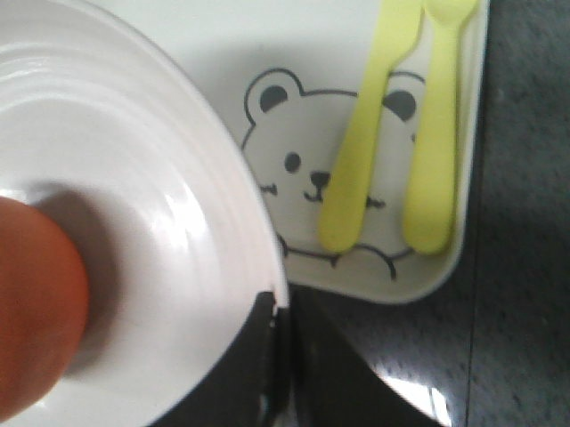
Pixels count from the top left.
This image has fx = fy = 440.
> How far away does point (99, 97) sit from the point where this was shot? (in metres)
0.134 m
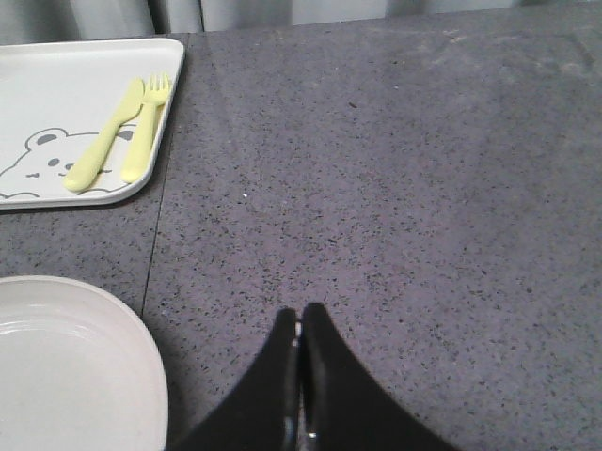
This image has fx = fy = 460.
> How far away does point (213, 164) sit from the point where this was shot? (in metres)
0.392 m
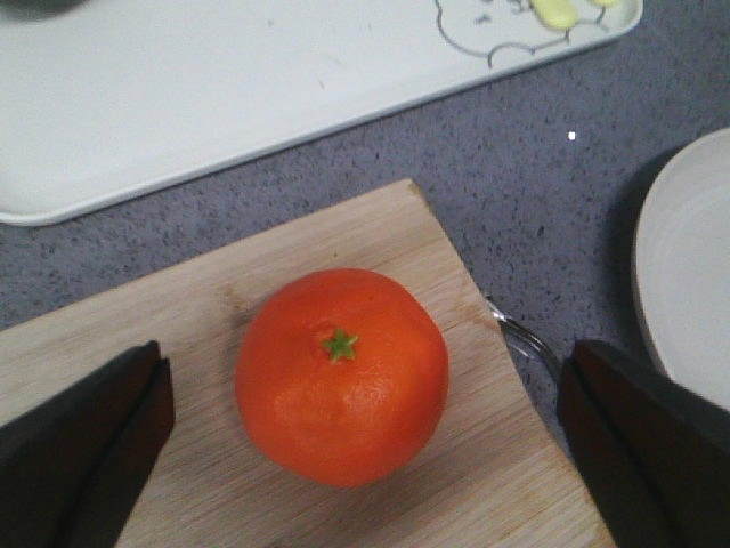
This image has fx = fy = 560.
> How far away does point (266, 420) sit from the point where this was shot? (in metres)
0.169 m
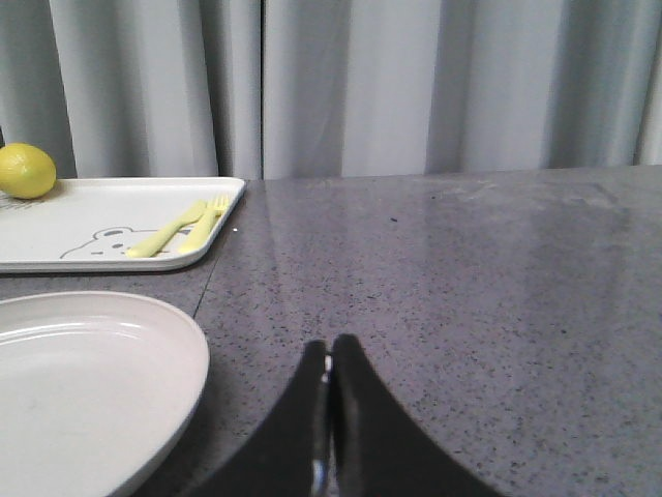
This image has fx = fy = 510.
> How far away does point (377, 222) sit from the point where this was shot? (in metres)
0.538 m
